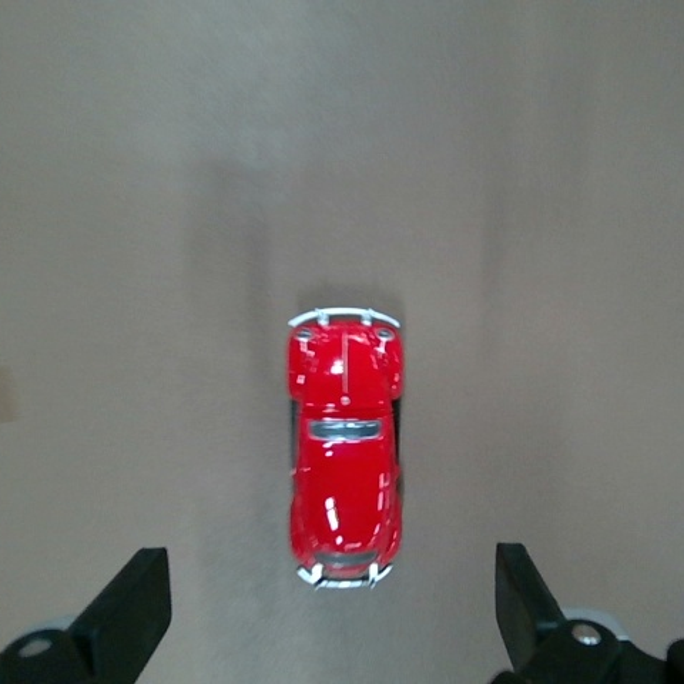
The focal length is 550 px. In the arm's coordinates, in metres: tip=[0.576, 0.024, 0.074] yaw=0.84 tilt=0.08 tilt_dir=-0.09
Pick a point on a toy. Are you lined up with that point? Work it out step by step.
Toy: at (345, 451)
Where the gripper would land: (337, 509)
Error right in the picture ≈ 0.003 m
Error up in the picture ≈ 0.022 m
Picture right, in the arm's axes = (cos(yaw), sin(yaw)) = (cos(0.84), sin(0.84)) = (0.667, 0.745)
Picture up, in the arm's axes = (-sin(yaw), cos(yaw)) = (-0.745, 0.667)
Move = error right · picture right + error up · picture up = 0.003 · (0.667, 0.745) + 0.022 · (-0.745, 0.667) = (-0.014, 0.017) m
Goal = tip + move = (0.576, 0.024) + (-0.014, 0.017) = (0.562, 0.041) m
Distance to move = √((-0.014)² + 0.017²) = 0.022 m
Lined up (within 0.02 m)? 0.022 ≥ 0.02, so no
